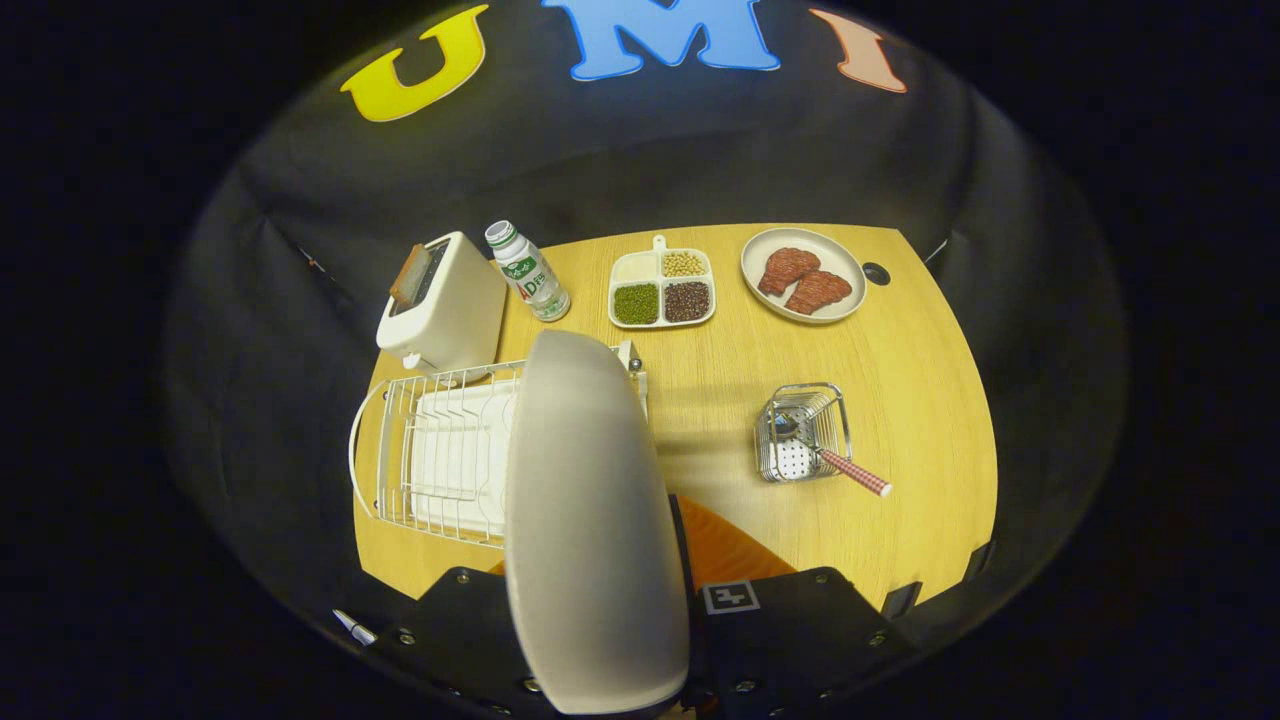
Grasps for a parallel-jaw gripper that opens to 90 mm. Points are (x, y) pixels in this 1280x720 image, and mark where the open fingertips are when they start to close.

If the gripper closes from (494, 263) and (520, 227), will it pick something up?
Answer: Yes

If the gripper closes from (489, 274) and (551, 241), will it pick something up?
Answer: No

